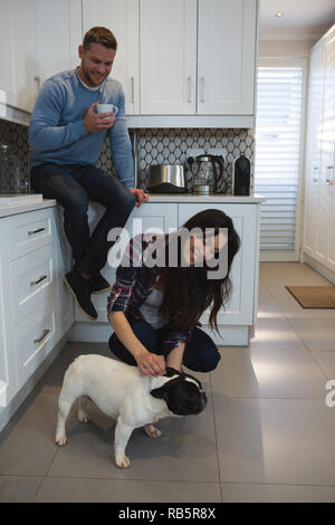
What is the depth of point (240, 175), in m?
2.97
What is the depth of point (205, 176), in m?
3.14
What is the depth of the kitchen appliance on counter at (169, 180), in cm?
315.2
